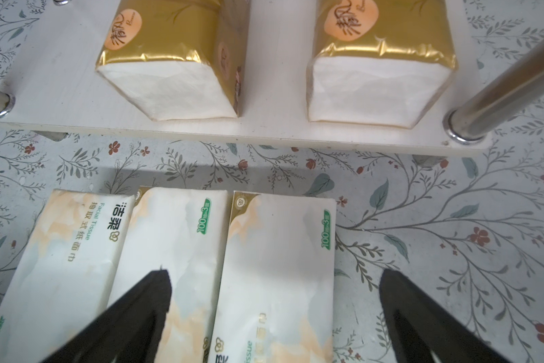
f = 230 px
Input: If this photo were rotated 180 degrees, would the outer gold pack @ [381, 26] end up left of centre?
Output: yes
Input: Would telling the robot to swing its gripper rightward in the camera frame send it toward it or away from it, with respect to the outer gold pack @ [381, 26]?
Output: toward it
